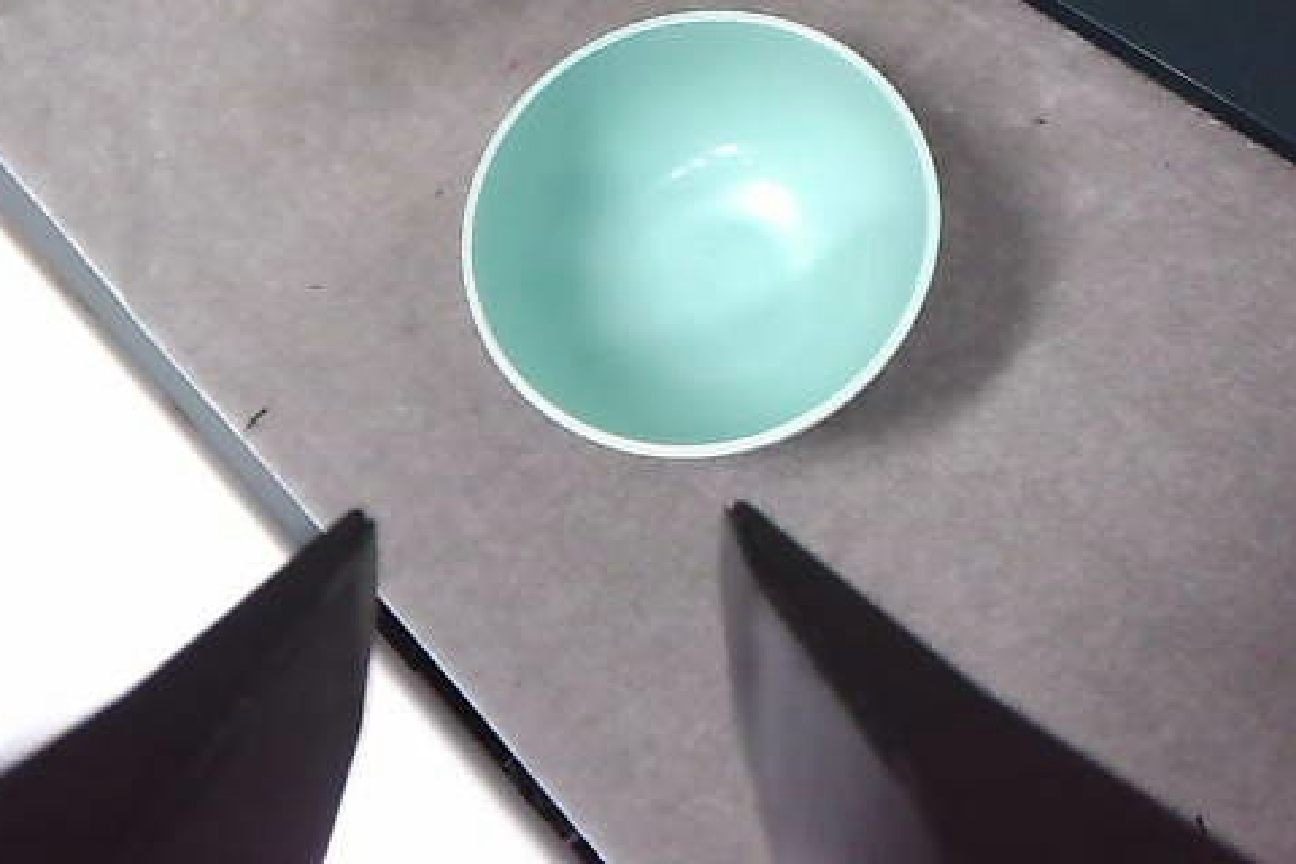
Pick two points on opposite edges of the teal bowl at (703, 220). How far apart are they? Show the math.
Physical size: about 11.9 cm
Opposite edges: (463, 233), (938, 233)
Size in pixels = 938 - 463 = 475 px
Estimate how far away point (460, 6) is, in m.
0.41
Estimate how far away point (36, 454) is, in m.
0.40
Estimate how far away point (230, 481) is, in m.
0.38
